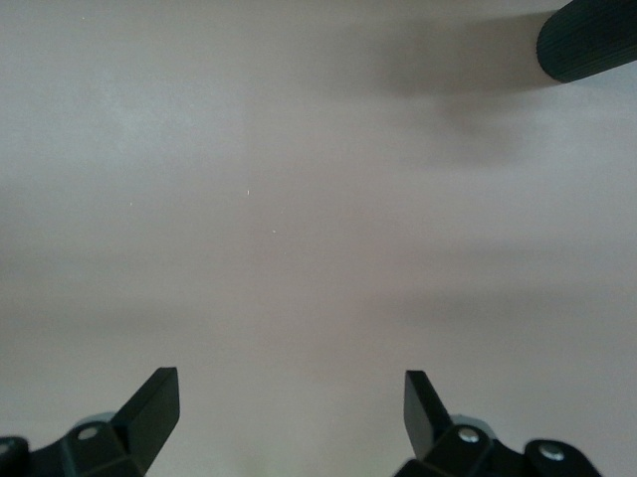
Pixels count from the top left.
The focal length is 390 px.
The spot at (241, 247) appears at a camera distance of 57.5 cm.
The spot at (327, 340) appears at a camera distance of 60.2 cm.
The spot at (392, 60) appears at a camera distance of 52.4 cm.
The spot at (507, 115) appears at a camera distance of 53.7 cm.
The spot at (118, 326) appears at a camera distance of 59.9 cm.
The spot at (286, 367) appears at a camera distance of 61.1 cm.
